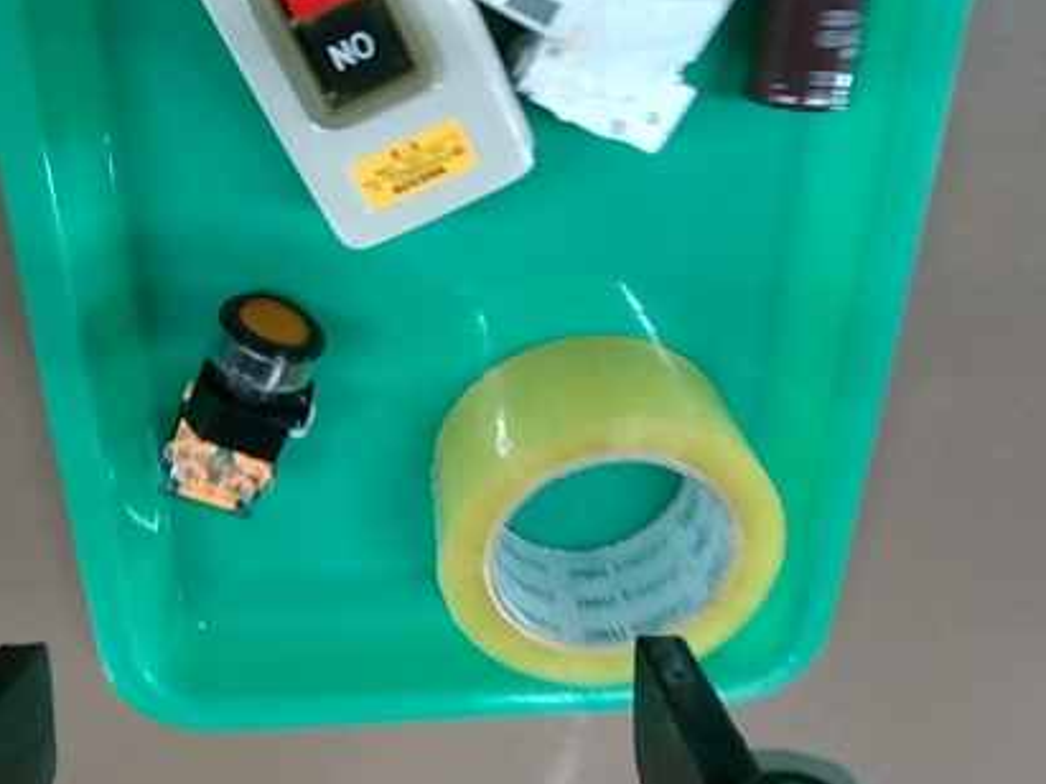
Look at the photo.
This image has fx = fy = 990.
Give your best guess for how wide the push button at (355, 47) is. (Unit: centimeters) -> Something like 2.2 centimeters.
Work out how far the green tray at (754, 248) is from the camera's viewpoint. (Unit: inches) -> Around 12.6 inches.
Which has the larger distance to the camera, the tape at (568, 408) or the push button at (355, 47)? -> The tape is farther.
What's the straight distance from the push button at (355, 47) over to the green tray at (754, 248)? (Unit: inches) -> My estimate is 6.2 inches.
